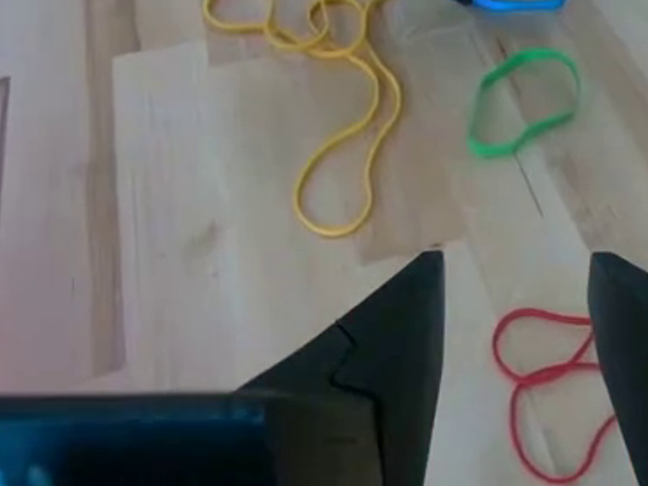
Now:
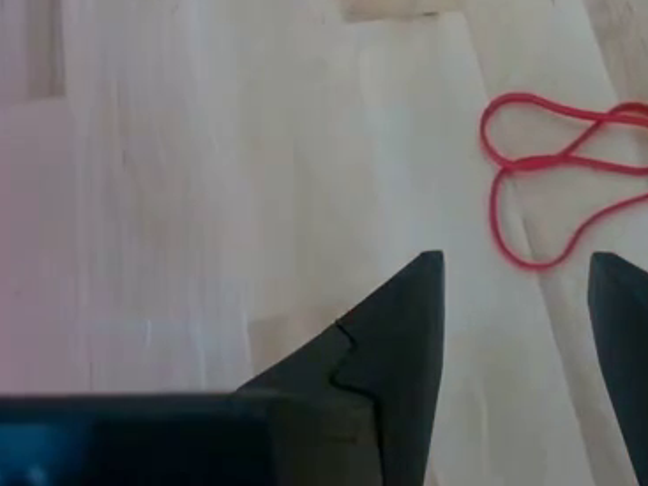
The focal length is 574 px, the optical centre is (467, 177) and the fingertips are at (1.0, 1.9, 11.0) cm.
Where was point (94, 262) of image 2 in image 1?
out of view
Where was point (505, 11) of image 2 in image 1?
[502, 232]
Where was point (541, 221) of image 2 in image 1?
[558, 430]
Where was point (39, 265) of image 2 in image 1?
out of view
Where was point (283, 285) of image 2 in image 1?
out of view
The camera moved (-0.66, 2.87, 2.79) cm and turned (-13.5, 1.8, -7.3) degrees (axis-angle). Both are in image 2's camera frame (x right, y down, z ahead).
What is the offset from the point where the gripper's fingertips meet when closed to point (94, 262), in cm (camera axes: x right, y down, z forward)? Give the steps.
Same point in image 1: out of view, so can't triangulate
Depth by eye: about 16.2 cm
Right of the camera: about -10.7 cm
Down from the camera: about 2.4 cm
Offset = (right, down, depth) - fingertips = (-10.7, 2.4, 16.2) - (1.0, 1.9, 11.0) = (-11.7, 0.5, 5.2) cm
Between the fingers? no
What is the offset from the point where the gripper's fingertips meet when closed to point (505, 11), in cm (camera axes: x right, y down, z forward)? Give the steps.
Same point in image 1: (502, 232)
Lens distortion: small
With the camera's turn undone = (502, 232) rotated by (13.5, -1.8, 7.3) degrees = (485, 99)
Shift in y = 99 - 11 = 88 px
Pixels from centre = 99 - 177 = -78 px
Depth = (focal length * move down - pixels from centre * move ahead) / shift = (574 * 2.87 - (-78) * 2.79) / 88 = (1647.38 - (-217.62)) / 88 = 1865 / 88 = 21.2 cm
Right of the camera = (x - centre x) * depth / focal length = (505 - 467) * 21.2 / 574 = 1.4 cm
Down from the camera = (y - centre y) * depth / focal length = (11 - 177) * 21.2 / 574 = -6.1 cm
Offset = (right, down, depth) - fingertips = (1.4, -6.1, 21.2) - (1.0, 1.9, 11.0) = (0.4, -8.0, 10.2) cm
Between the fingers? no
